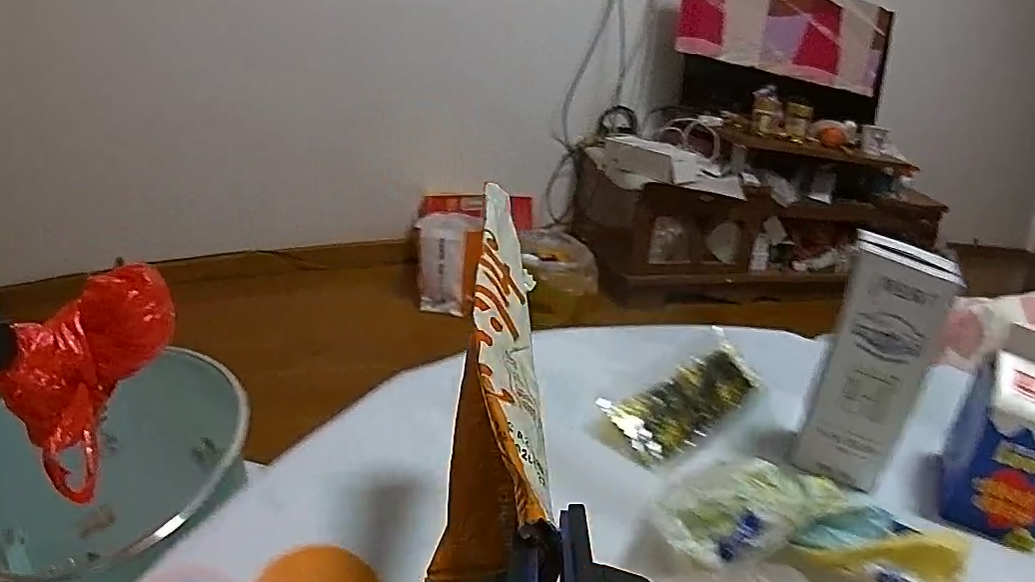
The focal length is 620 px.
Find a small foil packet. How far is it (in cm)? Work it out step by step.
Pixel: (677, 404)
Endpoints: (663, 377), (699, 445)
Size in pixels = √((699 − 663)² + (445 − 377)²) = 77 px
Physical size ≈ 4.3 cm
Depth = focal length × physical size / size in pixels = 620 × 4.3 / 77 = 34.6 cm
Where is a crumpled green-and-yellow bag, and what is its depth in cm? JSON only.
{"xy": [797, 529], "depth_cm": 23.1}
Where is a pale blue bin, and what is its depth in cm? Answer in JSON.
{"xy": [111, 479], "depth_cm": 40.2}
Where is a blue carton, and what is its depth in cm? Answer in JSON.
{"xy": [1012, 469], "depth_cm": 25.5}
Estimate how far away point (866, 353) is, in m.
0.278
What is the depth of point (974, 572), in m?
0.247
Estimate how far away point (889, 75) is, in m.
2.161
